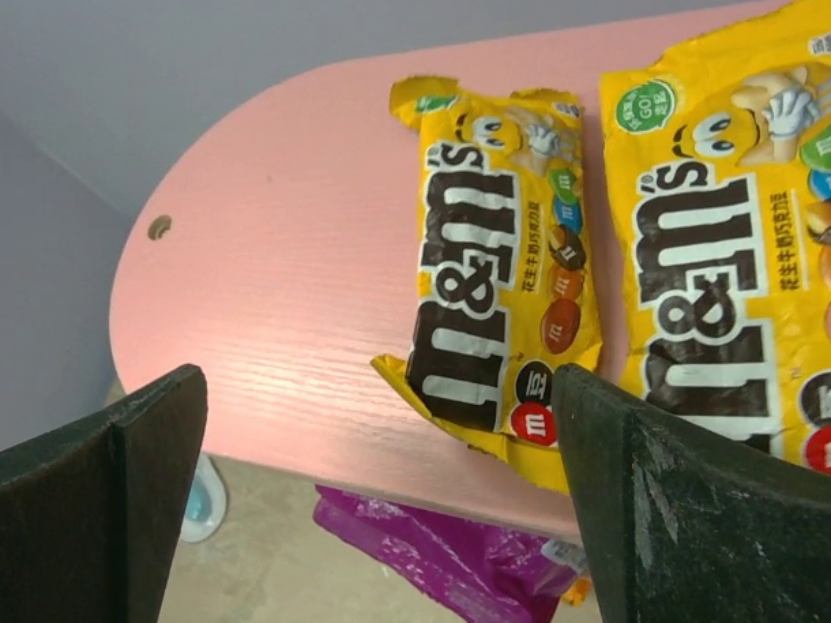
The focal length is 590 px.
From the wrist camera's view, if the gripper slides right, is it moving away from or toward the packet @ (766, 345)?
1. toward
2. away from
1
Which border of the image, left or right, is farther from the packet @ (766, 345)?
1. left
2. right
1
